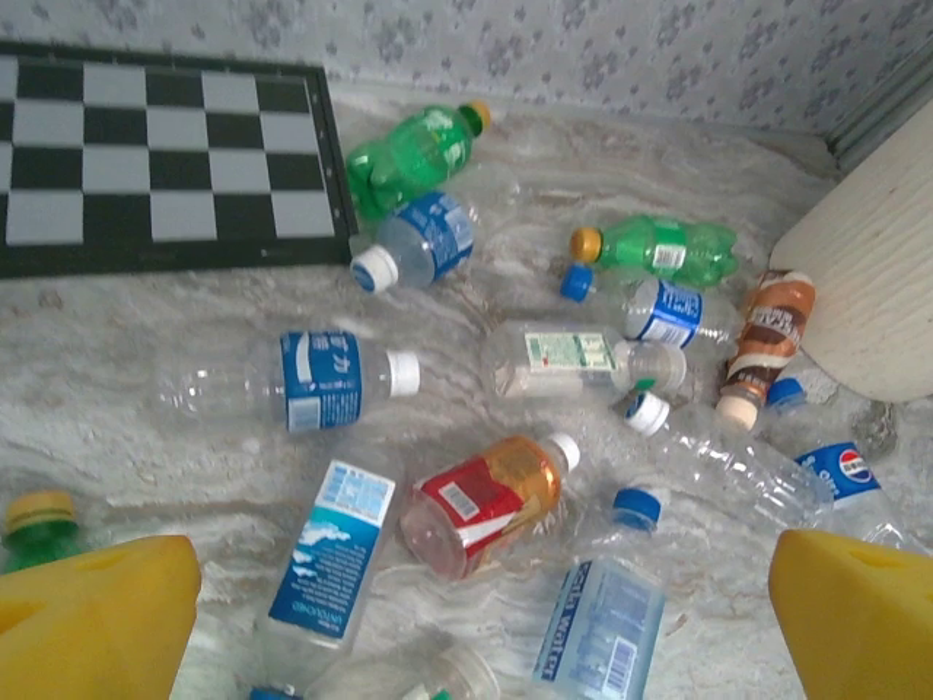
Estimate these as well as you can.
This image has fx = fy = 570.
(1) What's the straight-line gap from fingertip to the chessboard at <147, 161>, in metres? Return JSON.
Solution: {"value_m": 0.421}
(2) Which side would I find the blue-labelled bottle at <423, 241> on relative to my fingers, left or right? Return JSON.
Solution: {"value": "left"}
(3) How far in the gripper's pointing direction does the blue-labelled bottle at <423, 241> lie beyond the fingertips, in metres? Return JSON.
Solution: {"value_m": 0.344}
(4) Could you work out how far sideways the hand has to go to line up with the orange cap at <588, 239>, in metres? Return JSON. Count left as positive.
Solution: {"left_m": -0.093}
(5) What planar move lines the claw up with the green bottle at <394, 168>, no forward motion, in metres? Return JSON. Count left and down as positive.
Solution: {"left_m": 0.069, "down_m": -0.007}
